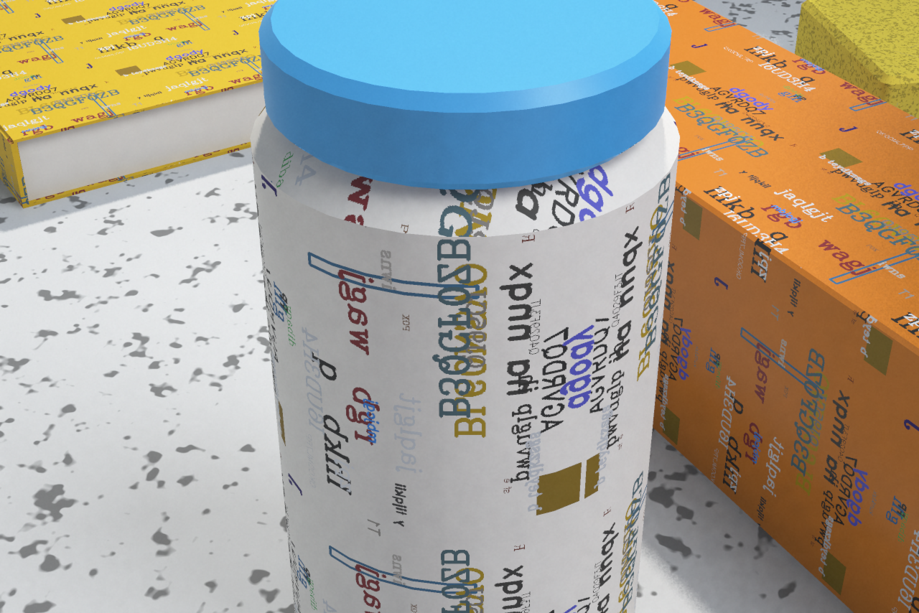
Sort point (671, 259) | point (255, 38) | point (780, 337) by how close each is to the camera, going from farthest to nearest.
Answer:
point (255, 38) → point (671, 259) → point (780, 337)

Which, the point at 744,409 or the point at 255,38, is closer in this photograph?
the point at 744,409

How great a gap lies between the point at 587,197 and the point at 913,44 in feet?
0.923

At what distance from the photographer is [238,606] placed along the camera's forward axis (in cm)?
28.9

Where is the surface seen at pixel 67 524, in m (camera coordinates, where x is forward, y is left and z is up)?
(0.310, 0.087, -0.048)

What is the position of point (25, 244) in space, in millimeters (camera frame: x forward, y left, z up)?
(411, 128, 18)

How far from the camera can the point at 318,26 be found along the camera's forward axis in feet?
0.691

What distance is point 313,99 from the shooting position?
7.80 inches

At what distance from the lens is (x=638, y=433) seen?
239 millimetres

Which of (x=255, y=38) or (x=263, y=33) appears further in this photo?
(x=255, y=38)

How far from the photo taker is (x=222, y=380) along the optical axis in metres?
0.355

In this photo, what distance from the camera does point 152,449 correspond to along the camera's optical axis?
332mm

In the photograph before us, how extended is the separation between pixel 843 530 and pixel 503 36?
0.133 m

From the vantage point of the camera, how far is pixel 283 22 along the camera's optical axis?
212 millimetres

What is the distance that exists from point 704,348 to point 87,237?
19.9cm

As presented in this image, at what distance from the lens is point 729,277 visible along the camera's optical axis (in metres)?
0.292

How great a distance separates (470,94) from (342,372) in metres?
0.052

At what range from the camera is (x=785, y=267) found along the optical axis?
0.901ft

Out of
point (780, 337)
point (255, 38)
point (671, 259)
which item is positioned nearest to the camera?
point (780, 337)

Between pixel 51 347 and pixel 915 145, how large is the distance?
0.222 metres

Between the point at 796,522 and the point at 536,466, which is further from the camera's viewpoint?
the point at 796,522

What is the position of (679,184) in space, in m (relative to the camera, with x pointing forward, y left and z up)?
(0.300, -0.047, 0.026)

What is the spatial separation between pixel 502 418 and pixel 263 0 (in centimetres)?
33.3
